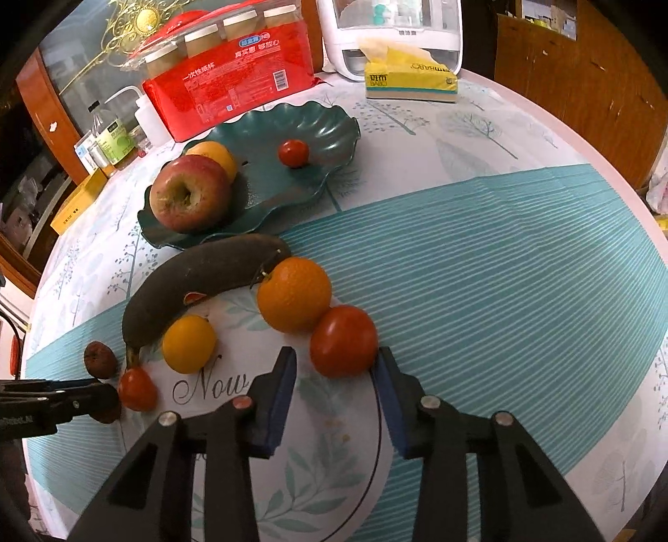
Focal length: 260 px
distance camera the surface at [469, 210]
(Unit: centimetres) Roughly is fine.
~17 centimeters
State how much farther from the camera the surface at [208, 359] is than the surface at [364, 314]. (Unit: centimetres) Roughly is fine.
~2 centimeters
Using depth, how far is the surface at [276, 352] from the surface at [469, 210]? (Unit: centimetres) Roughly is fine.
~17 centimeters
